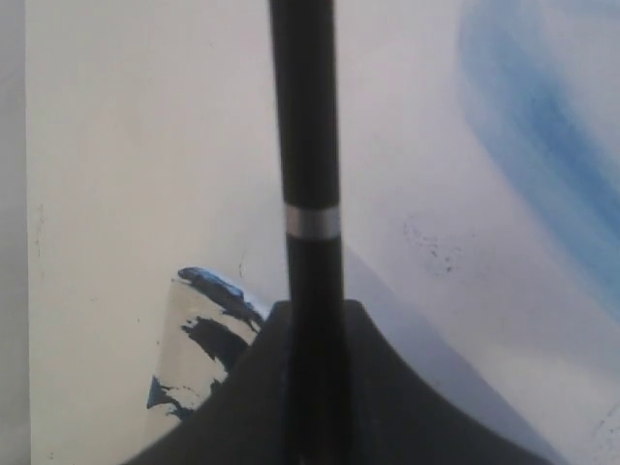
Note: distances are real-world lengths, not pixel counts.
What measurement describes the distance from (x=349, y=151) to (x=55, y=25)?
0.741ft

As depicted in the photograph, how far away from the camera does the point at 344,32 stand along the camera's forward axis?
12.4 cm

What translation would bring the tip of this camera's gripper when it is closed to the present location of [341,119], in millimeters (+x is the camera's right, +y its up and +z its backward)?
(7, 59, -10)

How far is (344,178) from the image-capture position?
13.4 centimetres

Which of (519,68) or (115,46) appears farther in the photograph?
(115,46)

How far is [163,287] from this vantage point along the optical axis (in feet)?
0.785

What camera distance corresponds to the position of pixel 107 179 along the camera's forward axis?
264 mm

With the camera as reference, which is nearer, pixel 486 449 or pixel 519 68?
pixel 486 449

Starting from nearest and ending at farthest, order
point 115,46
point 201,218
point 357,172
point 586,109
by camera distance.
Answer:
1. point 586,109
2. point 357,172
3. point 201,218
4. point 115,46

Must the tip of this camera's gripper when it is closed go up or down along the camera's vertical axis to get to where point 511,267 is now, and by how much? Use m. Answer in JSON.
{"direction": "up", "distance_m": 0.021}

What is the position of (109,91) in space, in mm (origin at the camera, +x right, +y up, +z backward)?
(-98, 59, -237)

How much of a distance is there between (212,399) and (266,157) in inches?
3.64

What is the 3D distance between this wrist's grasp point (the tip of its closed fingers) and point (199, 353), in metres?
0.099

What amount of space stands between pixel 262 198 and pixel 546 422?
10.4 centimetres

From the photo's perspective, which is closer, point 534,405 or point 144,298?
point 534,405

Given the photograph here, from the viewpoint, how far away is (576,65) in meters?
0.087

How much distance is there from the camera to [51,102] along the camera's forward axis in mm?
304

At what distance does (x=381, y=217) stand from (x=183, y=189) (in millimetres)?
105

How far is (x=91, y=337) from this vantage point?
1.143ft

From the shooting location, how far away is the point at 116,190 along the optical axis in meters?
0.257

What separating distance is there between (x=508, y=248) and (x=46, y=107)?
30.9cm

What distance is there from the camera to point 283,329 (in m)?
0.105

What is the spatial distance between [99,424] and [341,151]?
353mm

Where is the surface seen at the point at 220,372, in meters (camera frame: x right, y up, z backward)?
(-0.036, -0.065, -0.195)

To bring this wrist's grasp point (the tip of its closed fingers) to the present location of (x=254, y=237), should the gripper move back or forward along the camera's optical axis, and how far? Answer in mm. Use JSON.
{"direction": "forward", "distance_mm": 53}

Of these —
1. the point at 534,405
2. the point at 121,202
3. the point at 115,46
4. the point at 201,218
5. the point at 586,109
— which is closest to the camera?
the point at 586,109

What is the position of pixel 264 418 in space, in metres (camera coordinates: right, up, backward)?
(-0.007, -0.031, -0.073)
